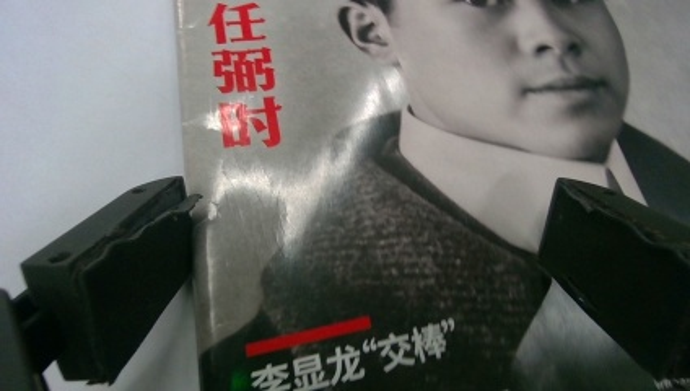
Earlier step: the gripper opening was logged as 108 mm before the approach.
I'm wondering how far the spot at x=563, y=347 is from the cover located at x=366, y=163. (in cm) ~6.7 cm
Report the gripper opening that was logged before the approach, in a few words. 108 mm
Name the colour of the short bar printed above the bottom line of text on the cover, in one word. Red
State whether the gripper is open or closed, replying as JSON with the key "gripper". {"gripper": "open"}
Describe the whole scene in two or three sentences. A glossy magazine with a black-and-white portrait of a person in a high white collar lies on a pale surface. Chinese characters are printed in red near the top left and in white near the bottom. Two dark gripper fingers reach in from the left and right sides of the view.
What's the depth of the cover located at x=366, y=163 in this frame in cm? ~9.8 cm
